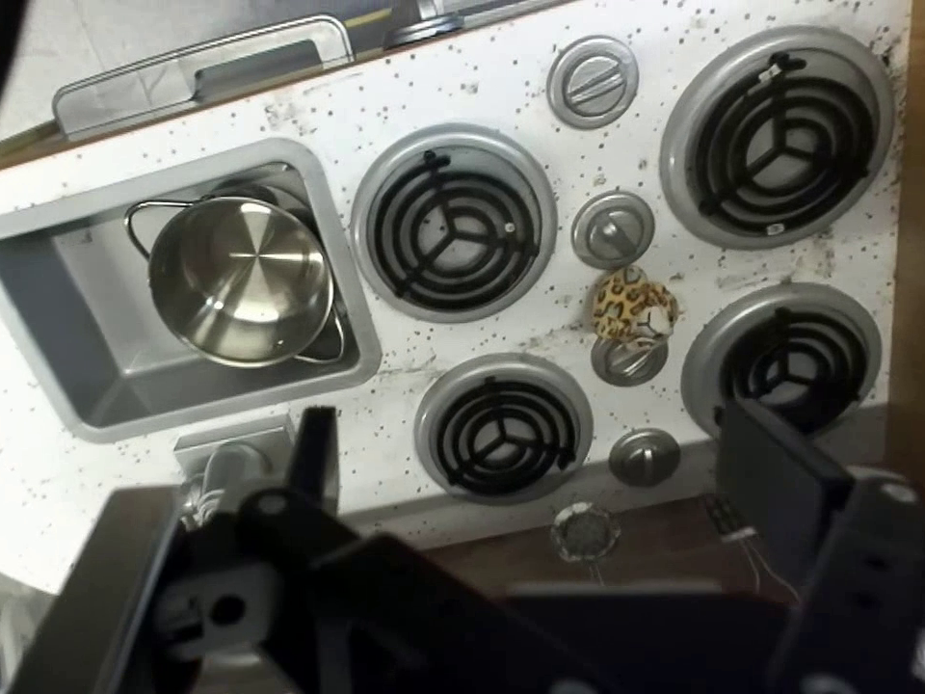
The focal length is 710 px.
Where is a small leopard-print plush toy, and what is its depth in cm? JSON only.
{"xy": [633, 302], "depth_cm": 45.6}
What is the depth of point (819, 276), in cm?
47.6
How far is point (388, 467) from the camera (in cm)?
56.4
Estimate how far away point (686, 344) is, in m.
0.50
